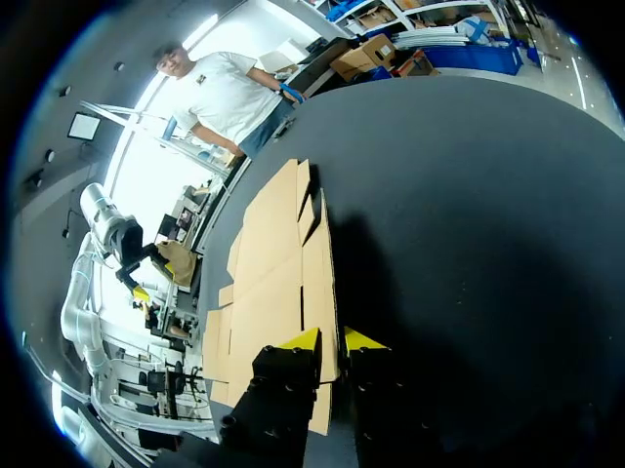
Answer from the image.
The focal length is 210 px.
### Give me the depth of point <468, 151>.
13.2 centimetres

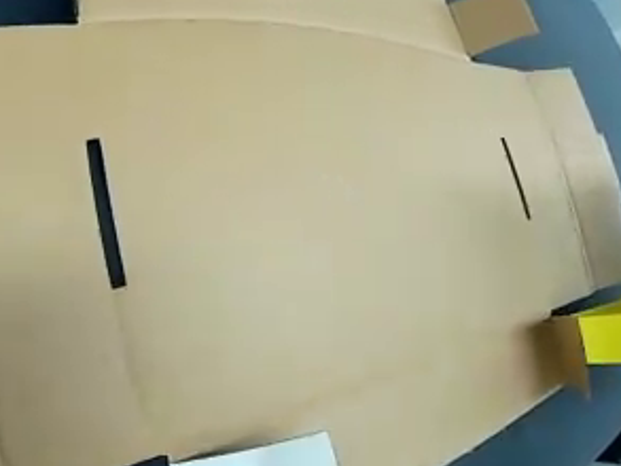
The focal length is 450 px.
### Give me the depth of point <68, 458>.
8.7 centimetres

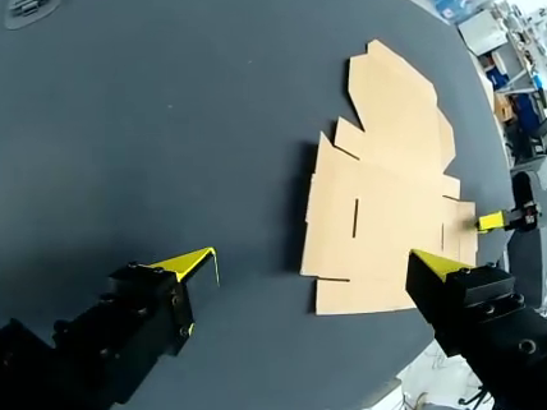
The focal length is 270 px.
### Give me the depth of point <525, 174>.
32.3 centimetres

